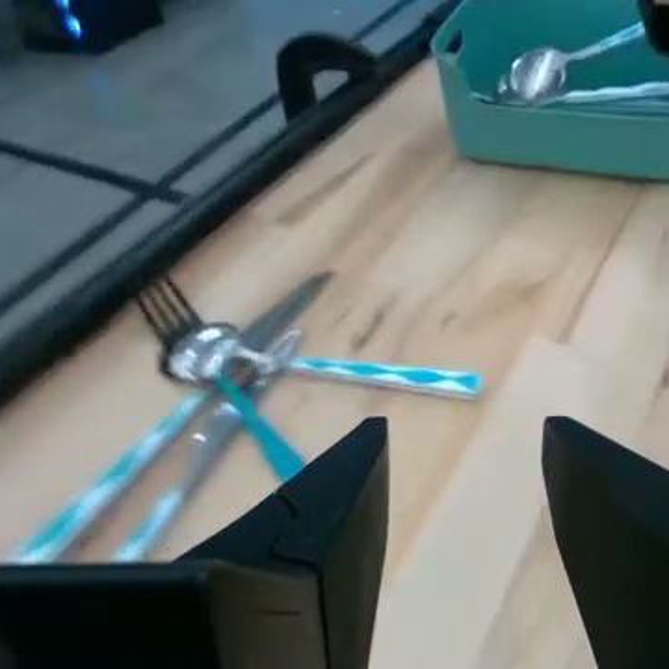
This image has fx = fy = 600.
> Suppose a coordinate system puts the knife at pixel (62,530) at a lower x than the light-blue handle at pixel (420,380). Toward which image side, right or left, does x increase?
right
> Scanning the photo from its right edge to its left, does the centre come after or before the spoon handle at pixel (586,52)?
after
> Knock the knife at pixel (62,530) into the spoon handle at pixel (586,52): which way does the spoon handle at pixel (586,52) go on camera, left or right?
right
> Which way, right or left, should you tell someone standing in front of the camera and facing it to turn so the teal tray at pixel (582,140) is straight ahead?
left
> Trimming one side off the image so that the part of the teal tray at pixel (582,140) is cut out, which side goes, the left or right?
right
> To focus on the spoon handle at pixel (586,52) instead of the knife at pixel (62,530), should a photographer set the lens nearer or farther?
farther
